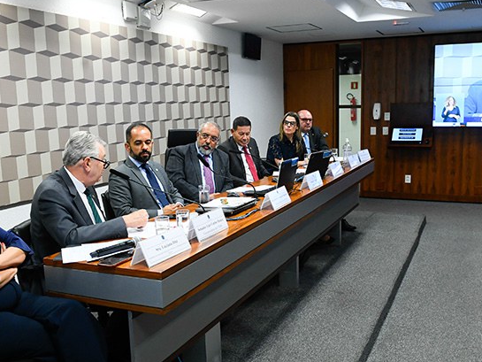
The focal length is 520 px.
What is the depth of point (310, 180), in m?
3.799
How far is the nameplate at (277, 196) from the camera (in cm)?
309.8
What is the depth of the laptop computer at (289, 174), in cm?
349.0
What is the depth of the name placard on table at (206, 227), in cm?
240.0
